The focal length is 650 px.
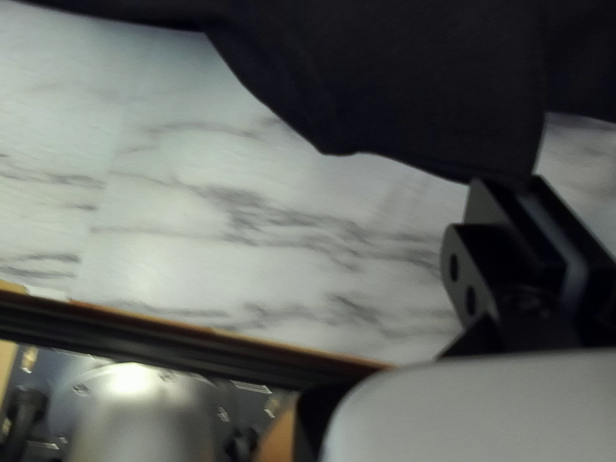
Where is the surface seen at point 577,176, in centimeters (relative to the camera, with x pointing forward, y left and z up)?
(35.3, -13.8, 2.9)

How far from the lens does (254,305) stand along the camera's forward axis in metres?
0.388

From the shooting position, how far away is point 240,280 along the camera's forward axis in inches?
14.68

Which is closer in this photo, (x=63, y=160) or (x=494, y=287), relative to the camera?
(x=494, y=287)

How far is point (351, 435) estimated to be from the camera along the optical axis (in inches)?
2.95

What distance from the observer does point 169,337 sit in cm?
39.1

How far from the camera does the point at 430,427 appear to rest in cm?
7.4

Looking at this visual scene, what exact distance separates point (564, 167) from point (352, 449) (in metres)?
0.307

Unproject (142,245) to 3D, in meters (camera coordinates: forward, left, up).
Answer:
(0.345, 0.089, -0.008)

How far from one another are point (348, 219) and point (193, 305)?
0.346ft

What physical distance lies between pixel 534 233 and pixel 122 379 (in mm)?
311

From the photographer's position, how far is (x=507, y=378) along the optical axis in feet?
0.264

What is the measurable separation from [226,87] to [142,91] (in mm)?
38

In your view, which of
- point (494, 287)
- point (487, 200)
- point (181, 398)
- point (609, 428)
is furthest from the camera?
point (181, 398)

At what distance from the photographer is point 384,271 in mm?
382

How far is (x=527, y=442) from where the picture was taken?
7.3 cm

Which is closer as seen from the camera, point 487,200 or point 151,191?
point 487,200

